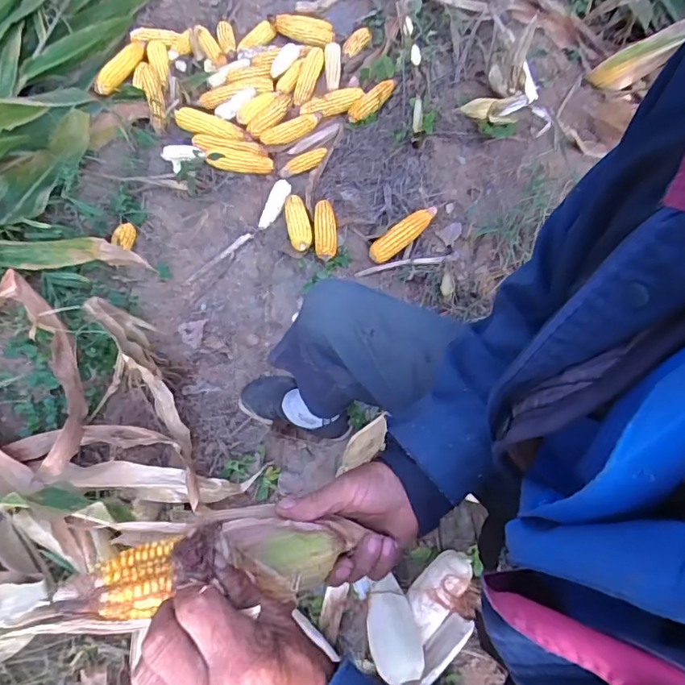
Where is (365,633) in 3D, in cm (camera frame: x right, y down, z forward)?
(3.8, 48.6, 84.4)

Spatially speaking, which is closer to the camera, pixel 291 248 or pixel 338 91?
pixel 291 248

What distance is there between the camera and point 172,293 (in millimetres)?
1227

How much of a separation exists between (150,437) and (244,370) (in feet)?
0.849

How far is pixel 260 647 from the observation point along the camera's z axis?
0.864ft

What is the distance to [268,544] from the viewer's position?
37.4cm

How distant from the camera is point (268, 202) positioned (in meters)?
1.327

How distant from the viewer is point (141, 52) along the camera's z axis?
1621mm

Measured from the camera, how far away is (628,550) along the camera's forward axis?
0.217 m

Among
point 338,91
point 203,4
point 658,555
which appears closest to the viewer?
point 658,555

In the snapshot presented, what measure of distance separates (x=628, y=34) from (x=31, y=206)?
1648 mm

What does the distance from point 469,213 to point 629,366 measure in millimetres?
1036

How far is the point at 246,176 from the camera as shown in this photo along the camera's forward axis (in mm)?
1386

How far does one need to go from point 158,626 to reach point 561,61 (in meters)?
1.602

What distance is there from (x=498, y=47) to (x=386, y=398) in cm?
111.6

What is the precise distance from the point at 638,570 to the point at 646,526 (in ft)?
0.071

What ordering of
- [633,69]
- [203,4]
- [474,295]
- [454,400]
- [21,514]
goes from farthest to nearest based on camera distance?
1. [203,4]
2. [633,69]
3. [474,295]
4. [21,514]
5. [454,400]

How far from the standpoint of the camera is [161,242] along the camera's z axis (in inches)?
51.62

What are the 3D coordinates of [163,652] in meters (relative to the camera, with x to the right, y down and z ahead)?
(-0.093, 0.161, 0.262)

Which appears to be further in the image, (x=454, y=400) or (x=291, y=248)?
(x=291, y=248)

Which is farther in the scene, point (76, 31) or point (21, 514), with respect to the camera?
point (76, 31)

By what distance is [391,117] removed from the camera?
1451 millimetres

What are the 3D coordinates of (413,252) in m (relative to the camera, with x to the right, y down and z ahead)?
(0.169, -0.212, 1.195)
